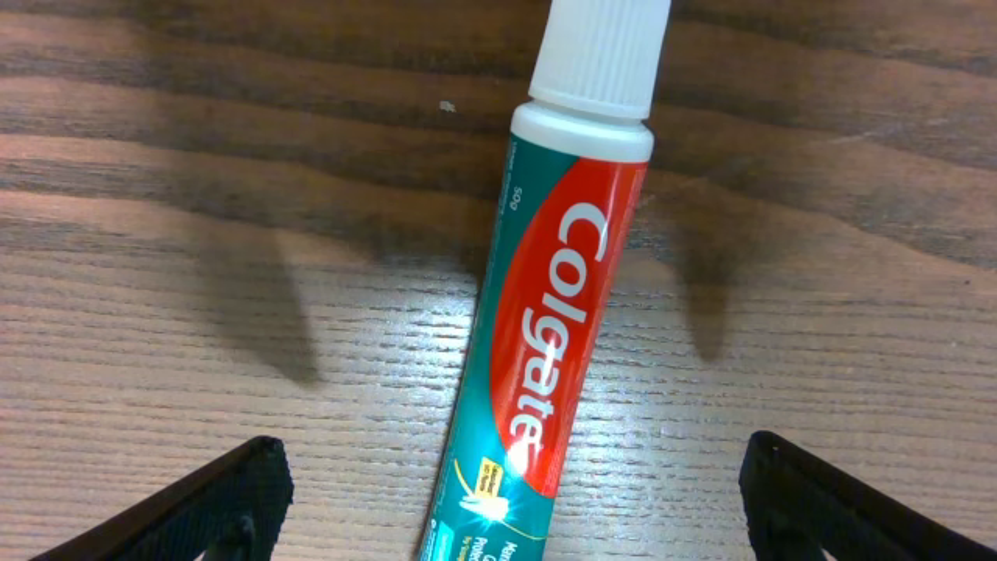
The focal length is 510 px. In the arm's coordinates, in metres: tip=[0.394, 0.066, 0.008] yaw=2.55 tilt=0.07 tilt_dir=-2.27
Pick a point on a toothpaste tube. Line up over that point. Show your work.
Toothpaste tube: pixel (583, 141)
Spot straight below the gripper: (497, 460)
Gap right in the picture ≈ 0.012 m
Gap up in the picture ≈ 0.060 m
Picture right, in the arm's axes = (cos(yaw), sin(yaw)) = (cos(2.55), sin(2.55)) = (-0.830, 0.558)
Picture up, in the arm's axes = (-sin(yaw), cos(yaw)) = (-0.558, -0.830)
Move = gap right × picture right + gap up × picture up = 0.012 × (-0.830, 0.558) + 0.060 × (-0.558, -0.830) = (-0.043, -0.043) m
Target = tip + move = (0.394, 0.066) + (-0.043, -0.043) = (0.351, 0.023) m
Length of the move = √((-0.043)² + (-0.043)²) = 0.061 m
Lined up to begin with (within 0.02 m)? 0.061 ≥ 0.02, so no
